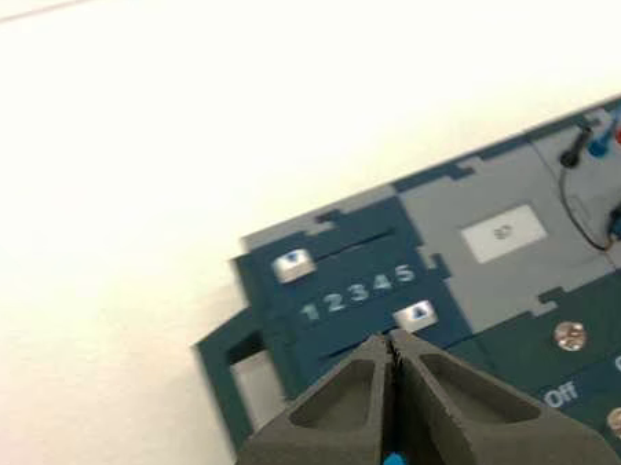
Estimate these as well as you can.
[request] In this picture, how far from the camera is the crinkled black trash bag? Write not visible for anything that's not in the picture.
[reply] not visible
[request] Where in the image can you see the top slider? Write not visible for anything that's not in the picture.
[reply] (292, 267)
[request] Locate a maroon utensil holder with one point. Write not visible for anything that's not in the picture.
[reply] not visible
